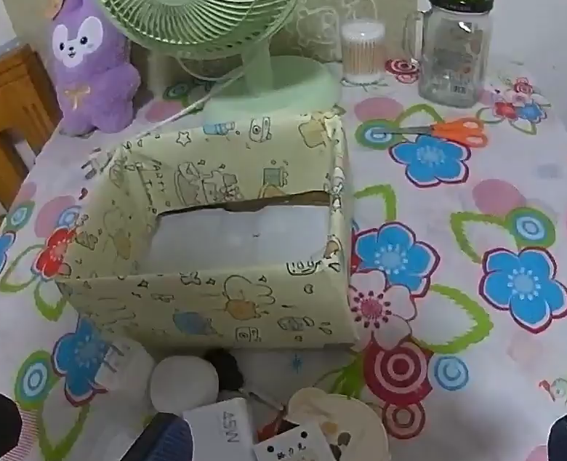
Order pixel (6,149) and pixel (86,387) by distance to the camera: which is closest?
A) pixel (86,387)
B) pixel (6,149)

A

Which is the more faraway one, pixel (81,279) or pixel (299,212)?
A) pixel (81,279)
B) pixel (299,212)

B

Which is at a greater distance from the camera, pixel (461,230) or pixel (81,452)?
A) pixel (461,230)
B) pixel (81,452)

A

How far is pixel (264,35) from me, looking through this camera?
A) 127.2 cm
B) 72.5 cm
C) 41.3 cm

C

